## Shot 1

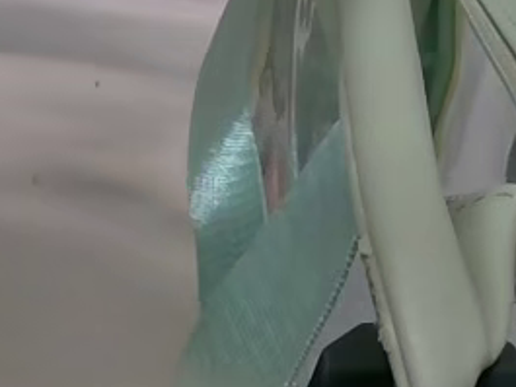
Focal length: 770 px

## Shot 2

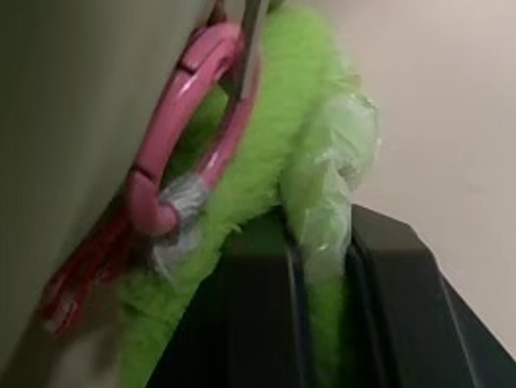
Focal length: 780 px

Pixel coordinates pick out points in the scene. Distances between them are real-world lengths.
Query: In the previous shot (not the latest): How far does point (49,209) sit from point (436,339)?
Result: 0.252 m
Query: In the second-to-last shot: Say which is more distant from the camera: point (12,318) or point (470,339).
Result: point (12,318)
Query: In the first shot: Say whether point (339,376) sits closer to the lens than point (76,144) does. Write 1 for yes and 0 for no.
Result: 1
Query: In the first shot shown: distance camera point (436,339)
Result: 0.072 m
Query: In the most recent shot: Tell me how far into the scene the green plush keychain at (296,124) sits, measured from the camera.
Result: 0.088 m
